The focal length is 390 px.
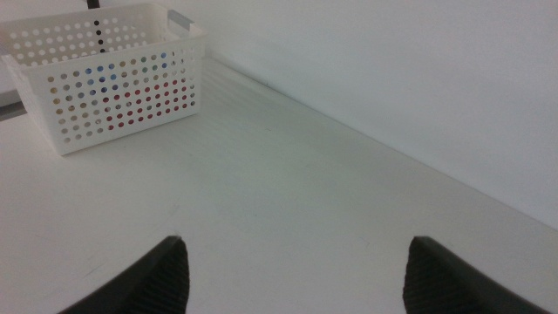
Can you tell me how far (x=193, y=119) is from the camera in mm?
691

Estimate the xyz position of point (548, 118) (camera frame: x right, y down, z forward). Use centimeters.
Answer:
(33.6, -4.7, 49.3)

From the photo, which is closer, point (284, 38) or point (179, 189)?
point (179, 189)

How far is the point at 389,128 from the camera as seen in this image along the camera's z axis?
663mm

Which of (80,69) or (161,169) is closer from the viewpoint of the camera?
(80,69)

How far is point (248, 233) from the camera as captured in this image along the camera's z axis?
0.492m

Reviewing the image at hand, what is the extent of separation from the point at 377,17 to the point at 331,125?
0.201 m

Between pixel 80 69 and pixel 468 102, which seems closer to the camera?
pixel 80 69

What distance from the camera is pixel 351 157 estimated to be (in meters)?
0.639

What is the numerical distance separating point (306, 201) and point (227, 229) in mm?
119

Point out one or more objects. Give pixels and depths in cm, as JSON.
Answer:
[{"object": "dustbin", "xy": [114, 74], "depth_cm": 54.7}]

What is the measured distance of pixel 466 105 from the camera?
55.6 centimetres

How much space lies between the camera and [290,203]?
0.541m

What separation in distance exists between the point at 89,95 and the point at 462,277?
1.805ft

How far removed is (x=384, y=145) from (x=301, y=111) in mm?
169

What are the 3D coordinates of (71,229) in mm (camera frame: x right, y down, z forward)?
(-247, 88, 473)

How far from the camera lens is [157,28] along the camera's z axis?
0.743 metres

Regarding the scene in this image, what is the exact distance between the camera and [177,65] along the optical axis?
61.8 centimetres
